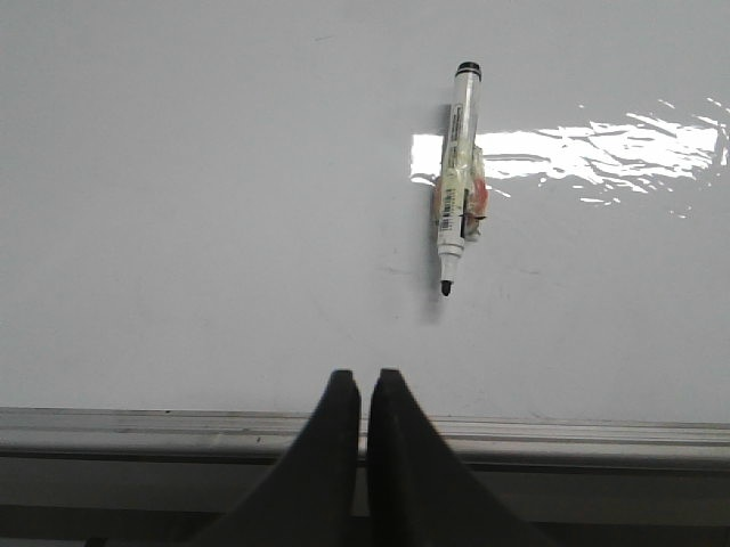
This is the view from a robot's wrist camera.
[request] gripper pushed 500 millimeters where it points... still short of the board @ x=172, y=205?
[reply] No.
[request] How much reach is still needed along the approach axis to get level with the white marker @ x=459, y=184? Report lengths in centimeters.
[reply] Roughly 19.5 centimeters.
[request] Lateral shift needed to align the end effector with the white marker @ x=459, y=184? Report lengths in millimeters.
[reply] It comes to 53 millimeters to the right.
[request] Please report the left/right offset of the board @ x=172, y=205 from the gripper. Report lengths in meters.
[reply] Looks like 0.108 meters to the left.
